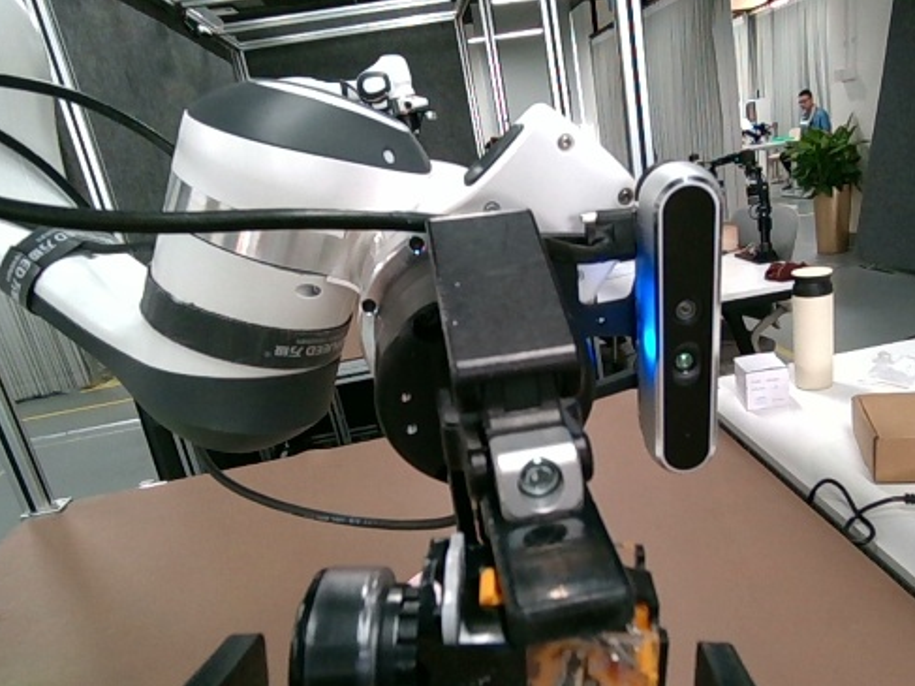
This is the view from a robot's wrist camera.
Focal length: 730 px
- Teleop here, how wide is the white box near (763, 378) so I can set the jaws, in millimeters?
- Roughly 88 millimeters.
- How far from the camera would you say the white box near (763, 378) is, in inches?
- Roughly 49.5 inches.
